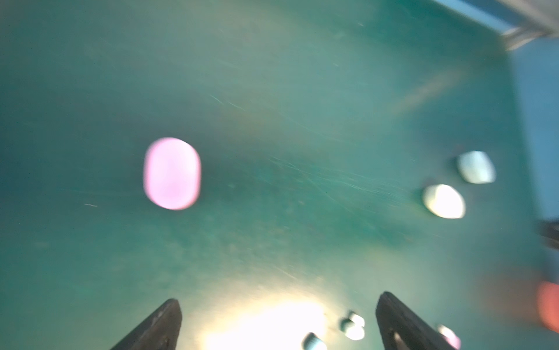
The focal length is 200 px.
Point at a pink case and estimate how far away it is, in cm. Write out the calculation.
Pixel: (172, 174)
Endpoints: (170, 209), (174, 138)
Apparent span = sqrt((174 - 170)**2 + (209 - 138)**2) = 71 px
Physical span ~ 6.0 cm
Distance = focal length * physical span / apparent span = 200 * 6.0 / 71 = 16.9 cm
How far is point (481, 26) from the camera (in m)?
0.459
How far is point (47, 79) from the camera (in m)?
0.168
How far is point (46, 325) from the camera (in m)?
0.151
